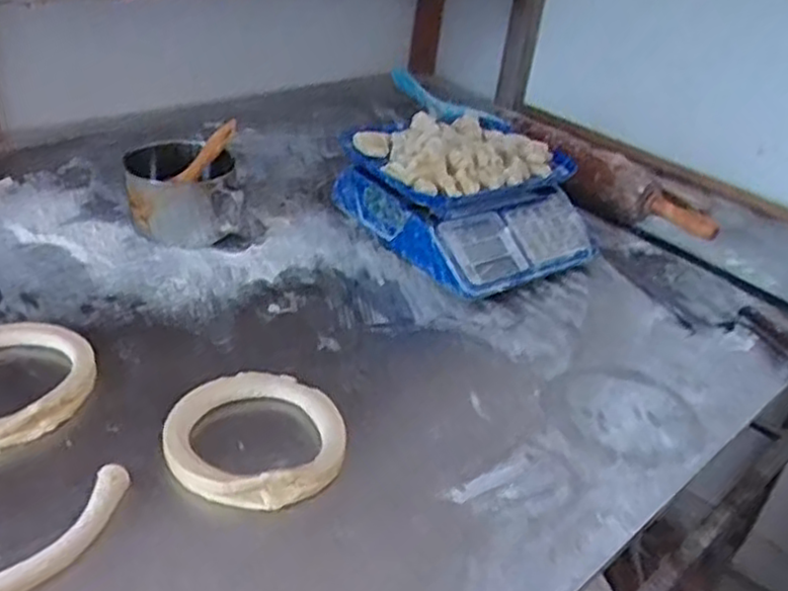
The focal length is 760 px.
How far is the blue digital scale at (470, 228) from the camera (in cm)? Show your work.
Edges: (336, 206), (589, 233)
Physical span ≈ 36.7 cm
Span in pixels = sqrt((589 - 336)^2 + (233 - 206)^2) = 254 px
Distance = focal length * physical span / span in pixels = 760 * 36.7 / 254 = 109.8 cm
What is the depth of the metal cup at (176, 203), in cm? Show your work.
Edges: (126, 194), (243, 194)
Physical span ≈ 15.9 cm
Span in pixels = 243 - 126 = 117 px
Distance = focal length * physical span / span in pixels = 760 * 15.9 / 117 = 103.3 cm
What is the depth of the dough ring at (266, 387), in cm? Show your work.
Edges: (161, 440), (347, 440)
Physical span ≈ 17.2 cm
Span in pixels = 347 - 161 = 186 px
Distance = focal length * physical span / span in pixels = 760 * 17.2 / 186 = 70.3 cm
